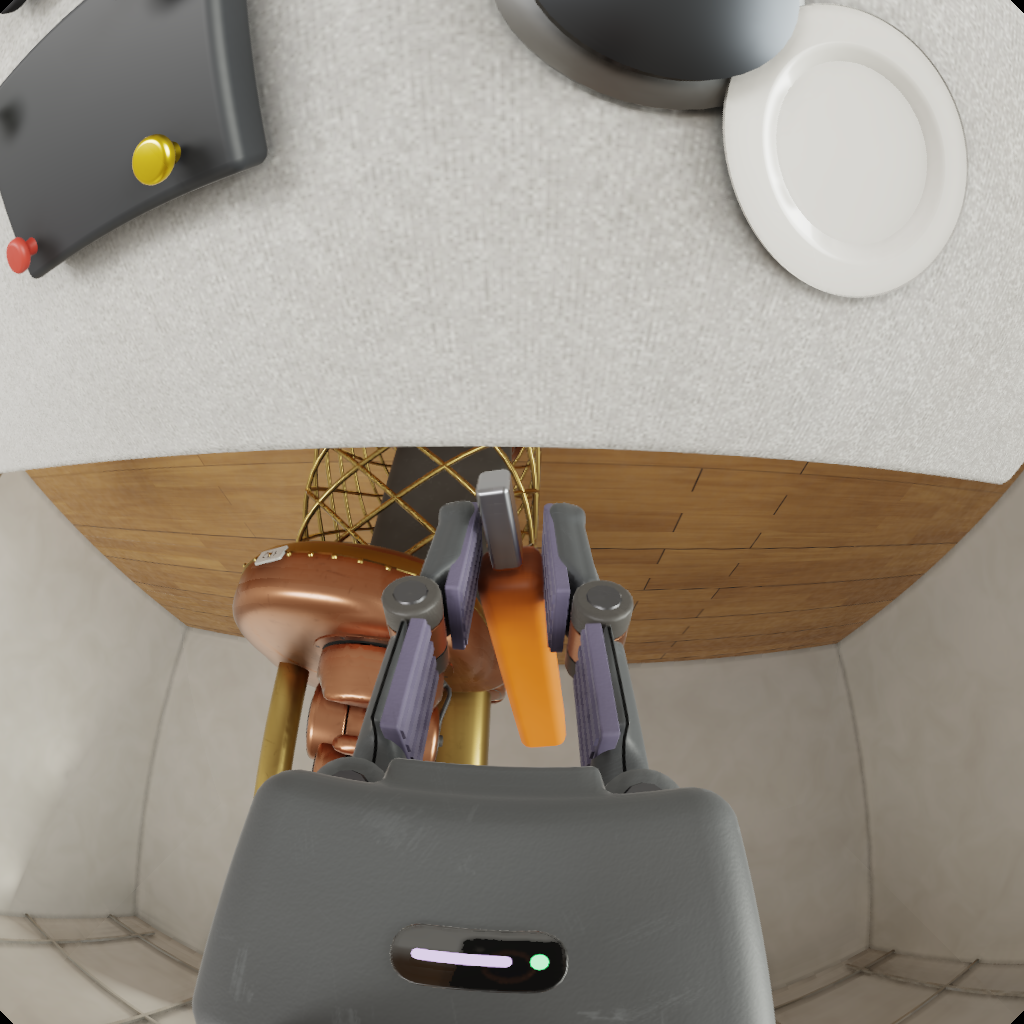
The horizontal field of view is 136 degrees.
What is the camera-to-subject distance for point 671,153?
0.15m

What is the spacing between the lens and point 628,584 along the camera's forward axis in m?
2.09

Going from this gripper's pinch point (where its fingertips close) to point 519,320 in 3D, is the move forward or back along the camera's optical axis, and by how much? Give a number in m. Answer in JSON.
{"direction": "forward", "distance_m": 0.102}

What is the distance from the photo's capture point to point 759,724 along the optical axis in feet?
8.92

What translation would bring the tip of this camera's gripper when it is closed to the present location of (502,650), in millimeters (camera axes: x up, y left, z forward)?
(-35, 3, 13)

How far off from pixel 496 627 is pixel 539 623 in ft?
0.05

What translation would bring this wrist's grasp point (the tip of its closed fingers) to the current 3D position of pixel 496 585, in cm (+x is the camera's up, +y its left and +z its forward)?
(-0.8, 0.5, -0.1)

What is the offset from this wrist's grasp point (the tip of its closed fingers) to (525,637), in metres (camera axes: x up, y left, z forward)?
(-0.029, -0.005, 0.009)

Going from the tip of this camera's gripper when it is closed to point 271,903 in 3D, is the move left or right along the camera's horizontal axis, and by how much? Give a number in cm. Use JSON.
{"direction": "left", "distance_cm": 2.8}

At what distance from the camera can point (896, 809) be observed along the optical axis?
1766 mm

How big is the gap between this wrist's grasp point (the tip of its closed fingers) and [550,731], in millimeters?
96

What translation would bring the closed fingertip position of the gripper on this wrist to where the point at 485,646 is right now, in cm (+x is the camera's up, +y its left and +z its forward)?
(-15.9, 3.4, 40.1)

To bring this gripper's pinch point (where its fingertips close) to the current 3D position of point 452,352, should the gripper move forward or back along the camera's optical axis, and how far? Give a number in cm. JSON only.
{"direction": "forward", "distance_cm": 12.1}

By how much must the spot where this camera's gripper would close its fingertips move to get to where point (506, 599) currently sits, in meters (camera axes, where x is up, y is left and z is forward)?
(-0.013, 0.001, 0.000)

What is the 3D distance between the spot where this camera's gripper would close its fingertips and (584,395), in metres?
0.18

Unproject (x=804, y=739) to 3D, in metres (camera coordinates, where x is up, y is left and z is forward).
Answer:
(-1.841, -2.367, 2.584)

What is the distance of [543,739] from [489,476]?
0.13 m

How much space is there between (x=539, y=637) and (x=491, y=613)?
20 millimetres

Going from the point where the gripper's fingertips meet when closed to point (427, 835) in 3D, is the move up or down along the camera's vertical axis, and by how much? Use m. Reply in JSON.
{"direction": "down", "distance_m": 0.025}

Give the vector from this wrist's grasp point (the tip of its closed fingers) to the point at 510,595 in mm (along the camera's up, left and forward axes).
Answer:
(-12, 0, -1)
